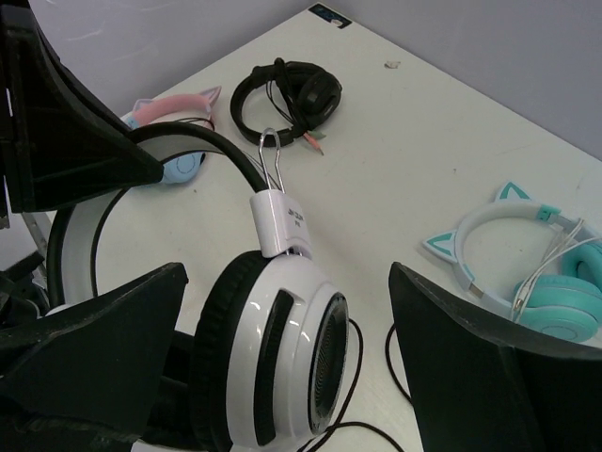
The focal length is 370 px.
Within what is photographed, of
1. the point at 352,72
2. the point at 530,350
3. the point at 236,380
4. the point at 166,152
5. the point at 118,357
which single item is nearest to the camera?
the point at 530,350

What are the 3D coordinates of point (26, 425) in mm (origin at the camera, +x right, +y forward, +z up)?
(-51, 68, -36)

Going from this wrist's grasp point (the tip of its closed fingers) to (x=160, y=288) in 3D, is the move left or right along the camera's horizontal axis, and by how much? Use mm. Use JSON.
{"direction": "left", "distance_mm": 41}

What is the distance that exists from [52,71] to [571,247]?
1.662 ft

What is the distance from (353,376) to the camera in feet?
1.427

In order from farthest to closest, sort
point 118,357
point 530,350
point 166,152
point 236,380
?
point 166,152 → point 236,380 → point 118,357 → point 530,350

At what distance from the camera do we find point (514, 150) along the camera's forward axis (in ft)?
1.887

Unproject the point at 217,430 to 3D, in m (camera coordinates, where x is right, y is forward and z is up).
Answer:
(-0.034, 0.149, -0.081)

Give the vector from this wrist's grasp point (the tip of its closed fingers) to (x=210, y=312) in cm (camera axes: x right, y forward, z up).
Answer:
(-3.2, 0.6, -1.7)

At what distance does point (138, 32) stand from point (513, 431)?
2.513 feet

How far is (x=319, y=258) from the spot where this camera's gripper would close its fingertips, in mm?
367

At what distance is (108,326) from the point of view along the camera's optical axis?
92 mm

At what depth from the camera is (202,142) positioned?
0.212 m

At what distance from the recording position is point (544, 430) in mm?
60

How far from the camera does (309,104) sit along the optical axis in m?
0.581

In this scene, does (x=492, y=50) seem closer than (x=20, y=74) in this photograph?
No

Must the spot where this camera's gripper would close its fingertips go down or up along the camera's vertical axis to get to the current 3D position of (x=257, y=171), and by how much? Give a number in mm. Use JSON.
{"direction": "up", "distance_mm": 48}

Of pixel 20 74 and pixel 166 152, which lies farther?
pixel 166 152

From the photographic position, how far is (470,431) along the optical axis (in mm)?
80

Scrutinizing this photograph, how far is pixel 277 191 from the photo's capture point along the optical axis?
185mm

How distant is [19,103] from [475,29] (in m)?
0.645

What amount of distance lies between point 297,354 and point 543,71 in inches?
23.87

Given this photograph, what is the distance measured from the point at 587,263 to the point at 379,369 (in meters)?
0.265

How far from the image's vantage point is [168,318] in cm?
13.2

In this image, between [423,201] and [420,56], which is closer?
[423,201]

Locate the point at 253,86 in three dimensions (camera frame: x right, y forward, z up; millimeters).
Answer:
(-86, 657, 260)

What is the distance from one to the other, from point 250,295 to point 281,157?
47.9cm
